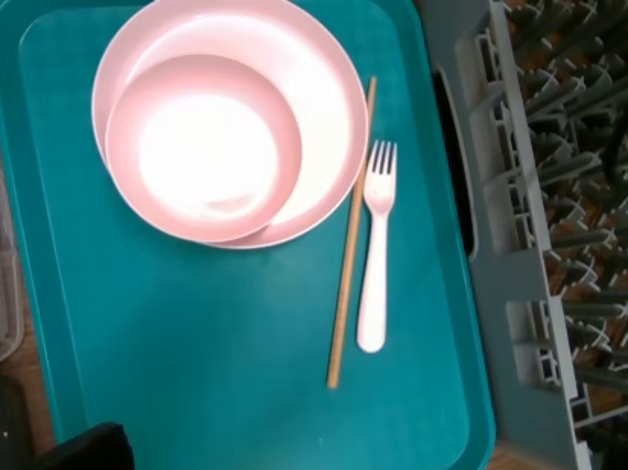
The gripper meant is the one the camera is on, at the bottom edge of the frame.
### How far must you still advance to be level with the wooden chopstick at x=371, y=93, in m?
The wooden chopstick at x=371, y=93 is 0.340 meters ahead.

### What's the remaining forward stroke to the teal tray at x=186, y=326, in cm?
22.4 centimeters from the fingertips.

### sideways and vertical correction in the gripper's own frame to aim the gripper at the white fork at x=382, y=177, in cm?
The gripper should go 1.1 centimeters to the right and 2.7 centimeters down.

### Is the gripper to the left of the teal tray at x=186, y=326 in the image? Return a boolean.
false

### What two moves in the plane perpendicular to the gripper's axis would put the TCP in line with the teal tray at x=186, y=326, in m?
To line the gripper up with the teal tray at x=186, y=326 in its own frame, it should move 0.127 meters to the left and 0.113 meters down.

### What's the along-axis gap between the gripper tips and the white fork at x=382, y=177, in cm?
30.4 centimeters in the pointing direction.

